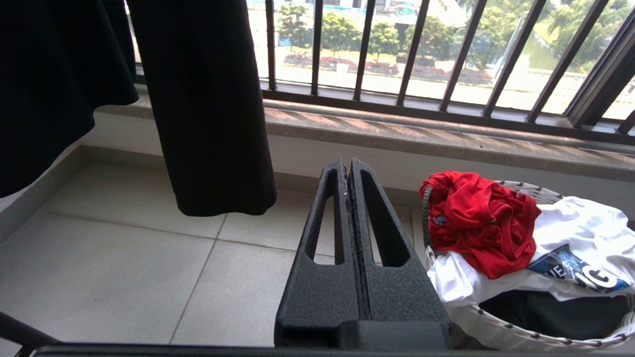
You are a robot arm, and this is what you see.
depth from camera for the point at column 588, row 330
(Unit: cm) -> 51.5cm.
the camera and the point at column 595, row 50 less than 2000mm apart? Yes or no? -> Yes.
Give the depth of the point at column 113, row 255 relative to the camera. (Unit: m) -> 0.909m.
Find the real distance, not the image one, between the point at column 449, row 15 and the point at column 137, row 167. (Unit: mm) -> 1112mm.
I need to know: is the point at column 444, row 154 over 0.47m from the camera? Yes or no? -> Yes.
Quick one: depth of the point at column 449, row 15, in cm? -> 80.9cm.
